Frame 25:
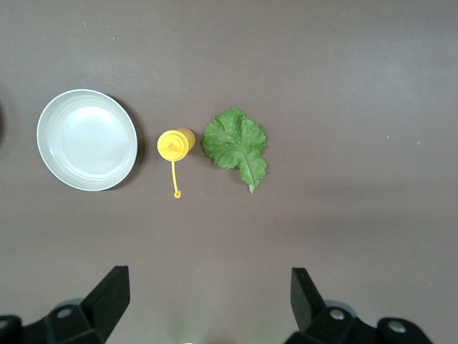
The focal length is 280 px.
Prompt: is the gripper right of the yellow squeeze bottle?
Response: yes

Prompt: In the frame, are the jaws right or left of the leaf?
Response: left

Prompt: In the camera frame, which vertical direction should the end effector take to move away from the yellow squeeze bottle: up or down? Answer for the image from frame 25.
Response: down

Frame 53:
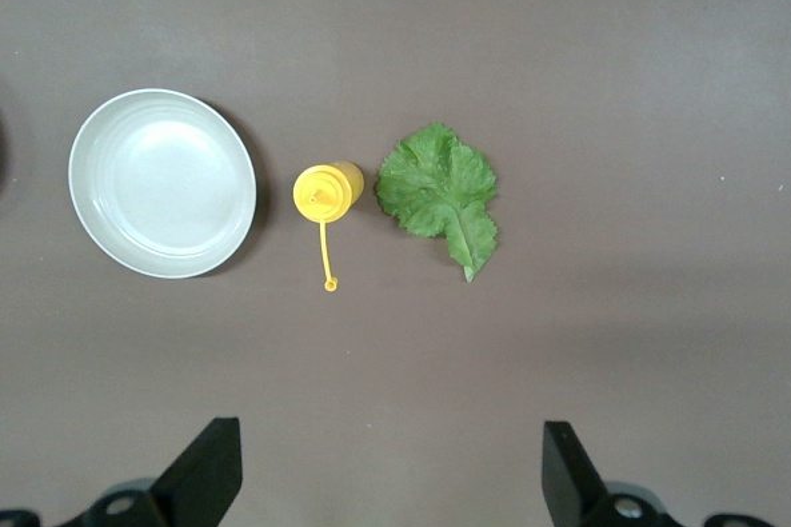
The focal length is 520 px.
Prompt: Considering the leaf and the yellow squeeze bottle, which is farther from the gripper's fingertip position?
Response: the leaf

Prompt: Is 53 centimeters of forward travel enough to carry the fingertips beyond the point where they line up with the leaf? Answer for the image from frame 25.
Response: yes

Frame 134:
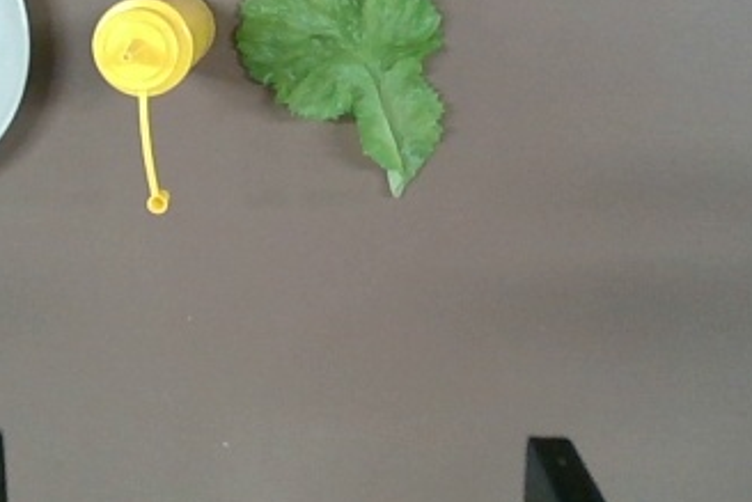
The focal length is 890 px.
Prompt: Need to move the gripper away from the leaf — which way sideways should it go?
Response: left

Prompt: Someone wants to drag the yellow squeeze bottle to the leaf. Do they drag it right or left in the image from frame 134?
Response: right

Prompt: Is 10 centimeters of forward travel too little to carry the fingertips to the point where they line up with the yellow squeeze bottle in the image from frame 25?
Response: yes

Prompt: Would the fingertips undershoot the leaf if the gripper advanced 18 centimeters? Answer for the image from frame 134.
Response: yes

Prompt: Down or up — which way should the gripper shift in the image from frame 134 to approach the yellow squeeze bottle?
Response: up

